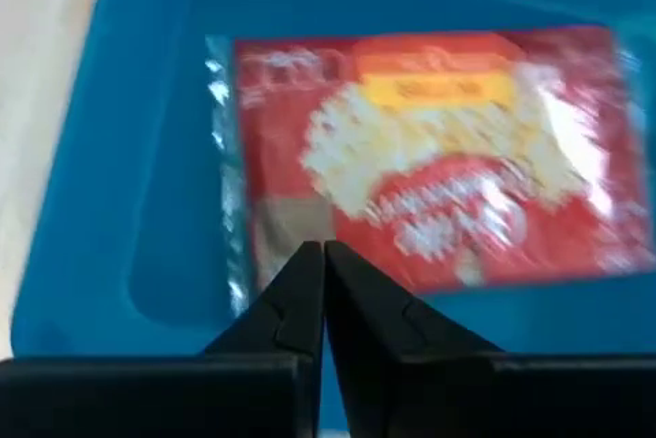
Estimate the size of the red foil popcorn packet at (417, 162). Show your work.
Real size ≈ 16.9 cm
Opposite edges: (225, 171), (641, 153)
Apparent size = sqrt((641 - 225)^2 + (171 - 153)^2) = 416 px
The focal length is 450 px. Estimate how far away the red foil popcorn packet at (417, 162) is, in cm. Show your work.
Depth = focal length * real size / apparent size = 450 * 16.9 / 416 = 18.3 cm
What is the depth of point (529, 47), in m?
0.18
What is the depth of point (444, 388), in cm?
4.4
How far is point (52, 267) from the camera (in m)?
0.16
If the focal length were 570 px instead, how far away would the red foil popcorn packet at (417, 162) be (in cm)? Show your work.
Depth = focal length * real size / apparent size = 570 * 16.9 / 416 = 23.2 cm
